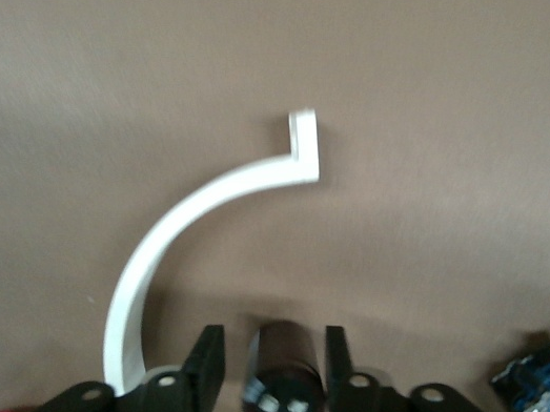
(1) Of the capacitor @ (285, 373) and point (233, 304), which lies nearer to the camera?
Solution: the capacitor @ (285, 373)
(2) Could you check if point (192, 45) is closer to the camera than 300 mm?
Solution: yep
(3) What's the depth to point (78, 163)?
Solution: roughly 173 mm
(4) Is it more than 380 mm from the camera to point (526, 311)?
Solution: nope
(5) I'd like the distance from the camera to point (56, 296).
Solution: roughly 177 mm
(6) Distance of point (267, 76) from the lens?
Solution: roughly 172 mm
